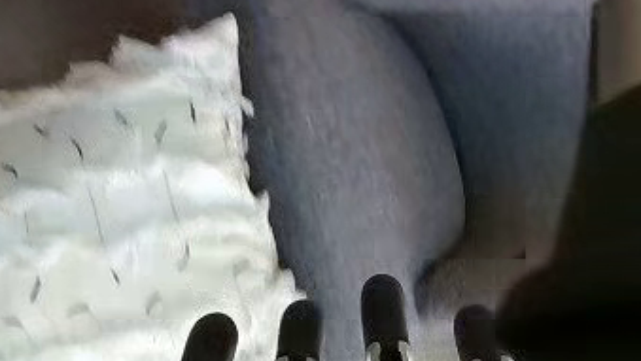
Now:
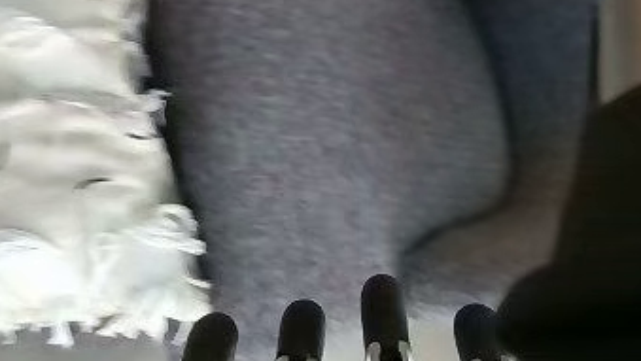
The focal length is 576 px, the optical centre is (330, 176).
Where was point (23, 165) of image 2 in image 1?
[200, 261]
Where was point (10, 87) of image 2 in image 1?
[186, 209]
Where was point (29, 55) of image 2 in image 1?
[195, 185]
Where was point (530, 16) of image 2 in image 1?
[476, 91]
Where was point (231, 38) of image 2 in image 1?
[312, 159]
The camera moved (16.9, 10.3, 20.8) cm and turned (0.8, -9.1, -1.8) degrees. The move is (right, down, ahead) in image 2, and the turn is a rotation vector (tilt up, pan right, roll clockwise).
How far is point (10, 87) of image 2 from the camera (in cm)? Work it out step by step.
Match in image 1: (186, 209)
Lens distortion: small
Without the rotation = (186, 209) rotated by (-0.8, 9.1, 1.8) degrees = (279, 213)
Shift in x = 279 - 10 = 269 px
Pixels from centre = 279 - 330 = -51 px
Depth = (focal length * move right - pixels from centre * move ahead) / shift = (576 * 16.9 - (-51) * 20.8) / 269 = (9734.4 - (-1060.8)) / 269 = 10795.2 / 269 = 40.1 cm
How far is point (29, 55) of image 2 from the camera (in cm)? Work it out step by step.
Match in image 1: (195, 185)
Lens distortion: small
Without the rotation = (195, 185) rotated by (-0.8, 9.1, 1.8) degrees = (288, 190)
Shift in x = 288 - 29 = 259 px
Pixels from centre = 288 - 330 = -42 px
Depth = (focal length * move right - pixels from centre * move ahead) / shift = (576 * 16.9 - (-42) * 20.8) / 259 = (9734.4 - (-873.6)) / 259 = 10608 / 259 = 41.0 cm
